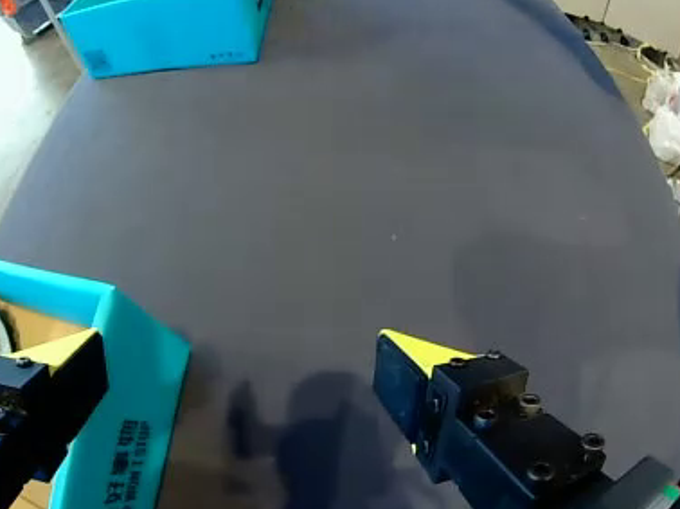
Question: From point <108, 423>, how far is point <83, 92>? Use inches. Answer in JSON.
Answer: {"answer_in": 22.0}

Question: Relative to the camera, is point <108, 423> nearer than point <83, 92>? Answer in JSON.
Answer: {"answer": true}

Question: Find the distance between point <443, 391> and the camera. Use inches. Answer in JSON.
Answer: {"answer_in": 3.2}

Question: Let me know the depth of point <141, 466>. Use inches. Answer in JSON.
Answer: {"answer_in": 9.1}

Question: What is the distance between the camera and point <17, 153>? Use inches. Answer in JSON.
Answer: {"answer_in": 58.1}

